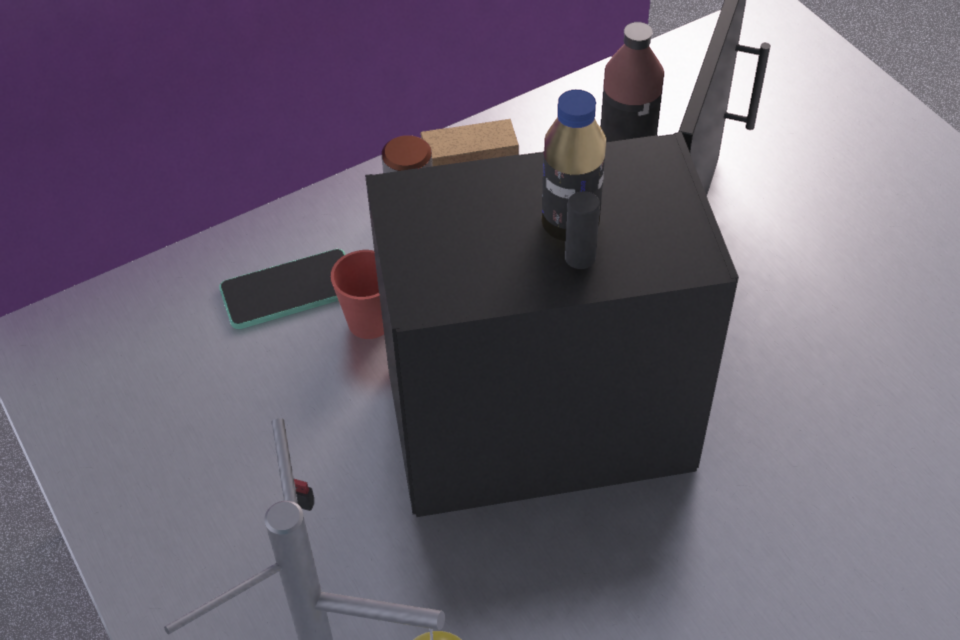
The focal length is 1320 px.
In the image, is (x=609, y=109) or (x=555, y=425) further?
(x=609, y=109)

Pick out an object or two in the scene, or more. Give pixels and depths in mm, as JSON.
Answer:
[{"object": "plug", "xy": [304, 495], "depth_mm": 1058}, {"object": "bottle", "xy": [571, 158], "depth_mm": 1014}]

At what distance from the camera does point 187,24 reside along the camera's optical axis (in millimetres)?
1631

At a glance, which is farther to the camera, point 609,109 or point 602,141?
point 609,109

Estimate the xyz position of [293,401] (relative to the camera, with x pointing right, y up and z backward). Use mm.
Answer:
(-190, -83, -1341)

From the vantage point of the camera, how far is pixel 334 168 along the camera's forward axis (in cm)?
194.7

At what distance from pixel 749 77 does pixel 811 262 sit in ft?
1.01

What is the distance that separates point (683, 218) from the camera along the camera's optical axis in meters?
1.10

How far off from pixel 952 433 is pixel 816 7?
1.97 metres

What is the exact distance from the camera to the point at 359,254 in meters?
1.36

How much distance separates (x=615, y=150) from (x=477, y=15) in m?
0.80

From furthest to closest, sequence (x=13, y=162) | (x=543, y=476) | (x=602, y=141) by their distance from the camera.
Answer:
1. (x=13, y=162)
2. (x=543, y=476)
3. (x=602, y=141)

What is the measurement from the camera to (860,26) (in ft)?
9.89

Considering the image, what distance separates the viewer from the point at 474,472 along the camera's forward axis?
1.21m

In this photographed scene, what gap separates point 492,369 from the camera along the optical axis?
42.97 inches

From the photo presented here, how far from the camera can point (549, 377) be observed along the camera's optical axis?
1115mm

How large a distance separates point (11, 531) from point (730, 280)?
1.58 m

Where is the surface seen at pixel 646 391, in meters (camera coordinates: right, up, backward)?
(0.146, -0.063, -1.157)
